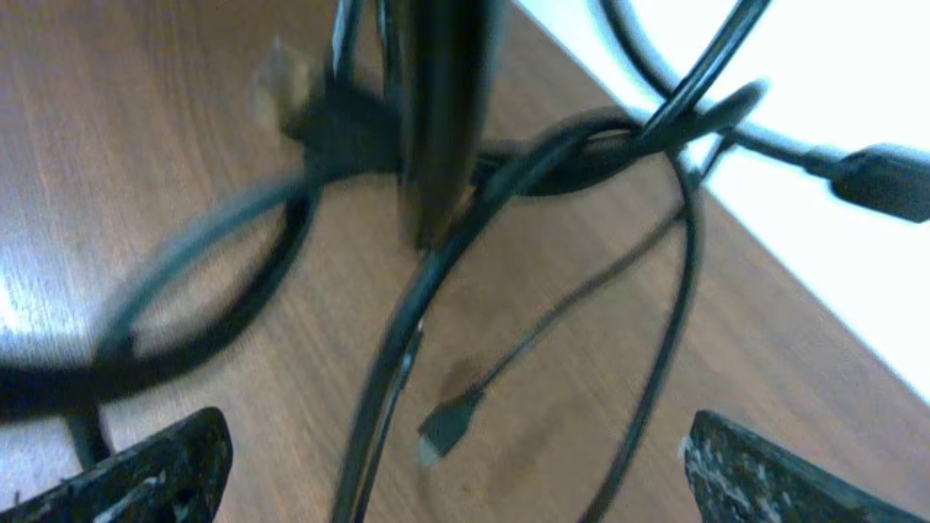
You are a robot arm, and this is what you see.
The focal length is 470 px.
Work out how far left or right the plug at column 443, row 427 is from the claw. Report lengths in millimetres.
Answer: Left 12 millimetres.
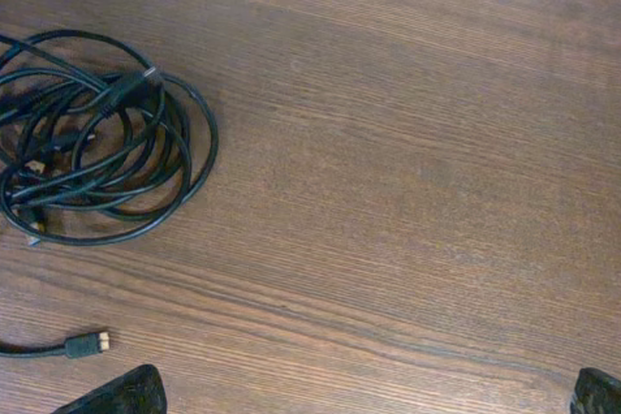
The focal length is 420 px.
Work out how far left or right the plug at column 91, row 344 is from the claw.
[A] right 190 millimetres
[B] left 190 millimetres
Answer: B
